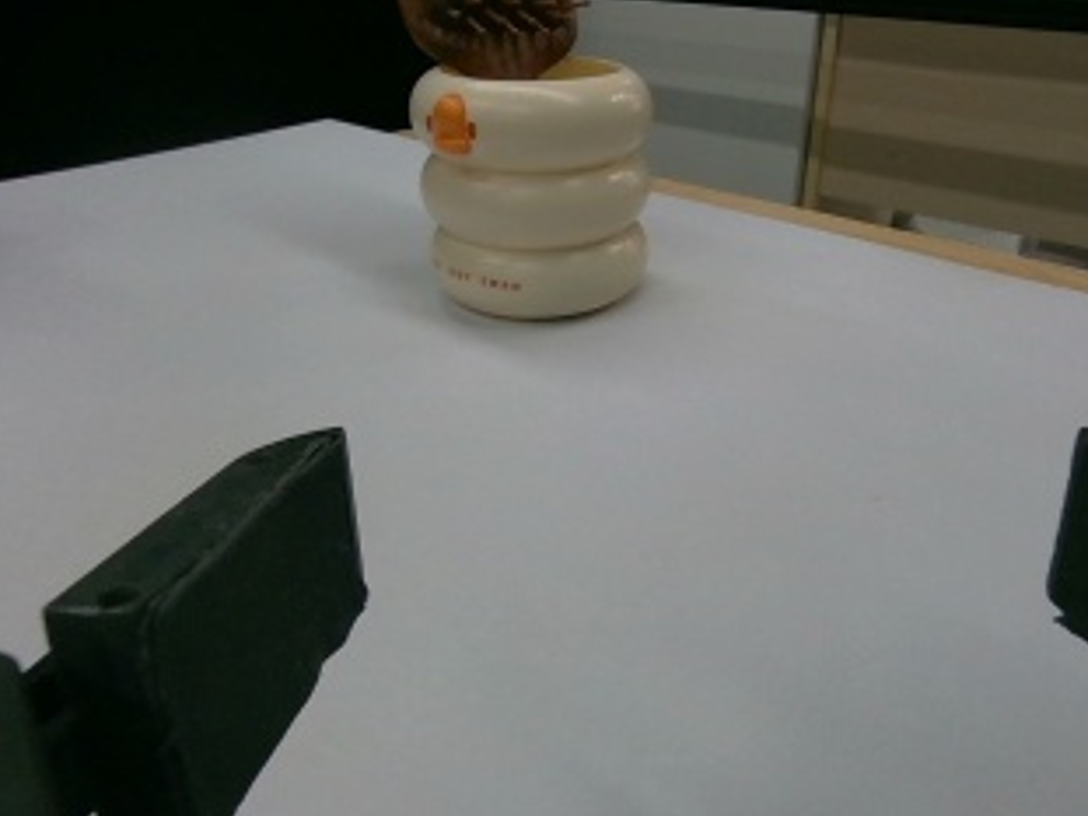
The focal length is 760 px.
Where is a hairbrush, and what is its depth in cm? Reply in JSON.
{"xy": [491, 33], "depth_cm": 31.1}
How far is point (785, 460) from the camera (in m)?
0.256
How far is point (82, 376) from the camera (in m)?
0.295
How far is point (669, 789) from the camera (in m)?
0.157
